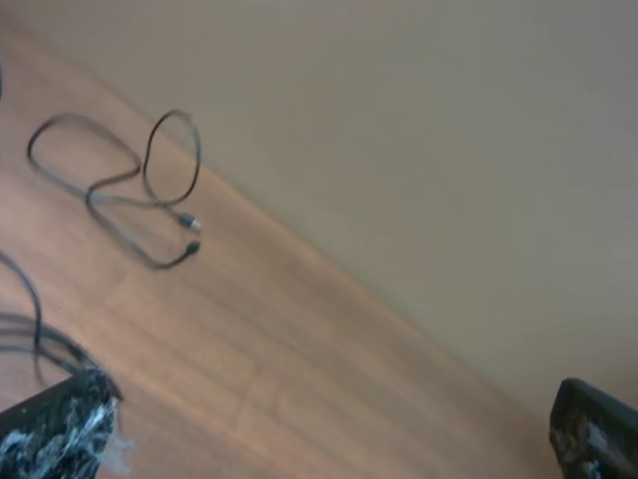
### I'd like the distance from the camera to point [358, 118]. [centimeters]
64.5

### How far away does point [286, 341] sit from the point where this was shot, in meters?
0.549

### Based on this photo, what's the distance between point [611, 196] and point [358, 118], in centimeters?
38.2

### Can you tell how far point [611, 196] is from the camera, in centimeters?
64.4

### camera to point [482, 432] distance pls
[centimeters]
69.6

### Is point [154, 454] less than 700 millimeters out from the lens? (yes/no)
yes

